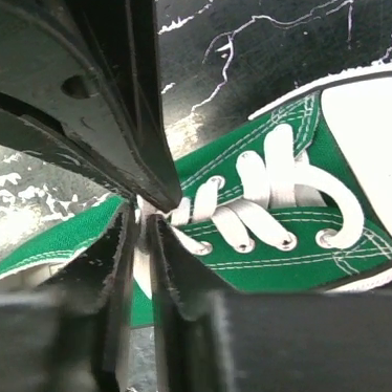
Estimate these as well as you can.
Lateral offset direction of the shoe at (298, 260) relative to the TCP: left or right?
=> right
